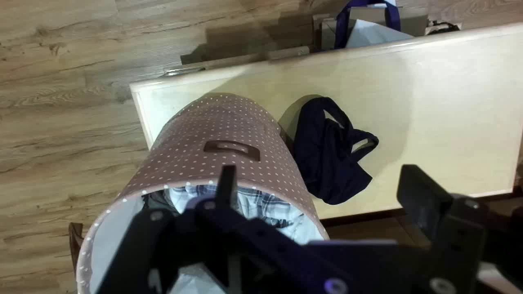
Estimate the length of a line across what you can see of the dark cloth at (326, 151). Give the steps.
Real span ≈ 25.2 cm
Endpoints: (297, 126), (367, 185)
Apparent span = √((367 − 297)² + (185 − 126)²) = 92 px
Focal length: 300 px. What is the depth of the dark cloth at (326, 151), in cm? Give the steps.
Depth = focal length × real span ÷ apparent span = 300 × 25.2 ÷ 92 = 82.2 cm
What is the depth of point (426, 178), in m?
0.140
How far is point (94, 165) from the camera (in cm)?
134.5
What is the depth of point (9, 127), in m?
1.272
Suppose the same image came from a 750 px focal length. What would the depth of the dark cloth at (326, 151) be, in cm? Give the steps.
Depth = focal length × real span ÷ apparent span = 750 × 25.2 ÷ 92 = 205.4 cm
